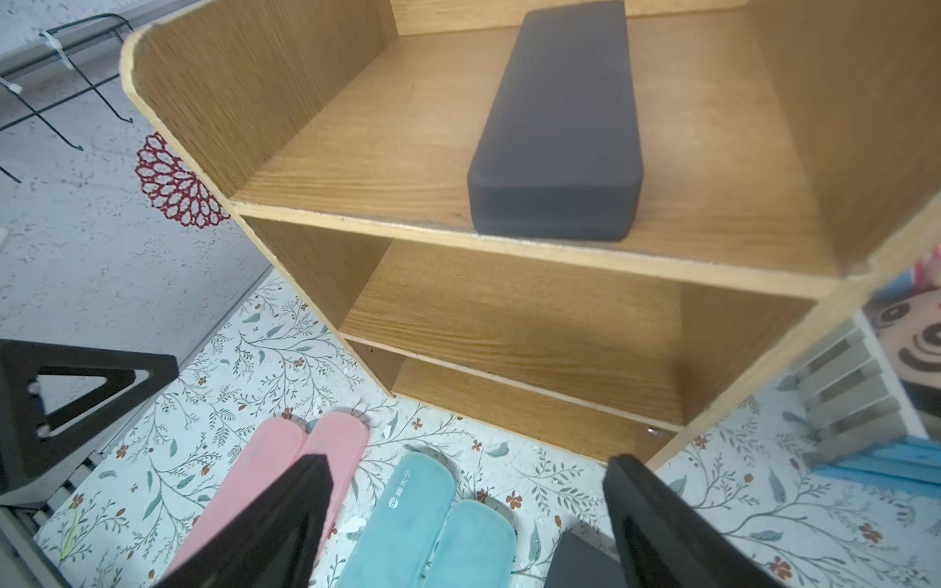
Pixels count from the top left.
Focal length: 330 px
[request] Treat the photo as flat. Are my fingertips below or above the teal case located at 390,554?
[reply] Above.
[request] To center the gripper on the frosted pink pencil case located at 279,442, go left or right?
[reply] Left.
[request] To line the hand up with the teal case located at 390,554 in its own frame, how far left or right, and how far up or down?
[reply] 9 cm left / 32 cm down.
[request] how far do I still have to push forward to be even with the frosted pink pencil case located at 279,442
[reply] 24 cm.
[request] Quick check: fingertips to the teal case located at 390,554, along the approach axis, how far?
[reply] 14 cm.
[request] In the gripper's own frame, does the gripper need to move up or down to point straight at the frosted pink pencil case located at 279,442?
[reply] Down.
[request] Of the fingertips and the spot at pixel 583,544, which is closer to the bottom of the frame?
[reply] The spot at pixel 583,544.
